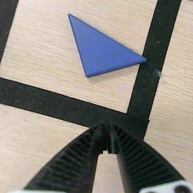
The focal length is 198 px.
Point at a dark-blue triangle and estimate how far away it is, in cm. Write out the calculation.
Location: (100, 50)
Edges: (85, 75), (108, 36)
Apparent span = √((108 − 85)² + (75 − 36)²) = 45 px
Physical span ≈ 3.3 cm
Depth = focal length × physical span ÷ apparent span = 198 × 3.3 ÷ 45 = 14.5 cm
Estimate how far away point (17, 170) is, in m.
0.150
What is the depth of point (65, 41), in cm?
15.2
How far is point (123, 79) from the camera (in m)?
0.157
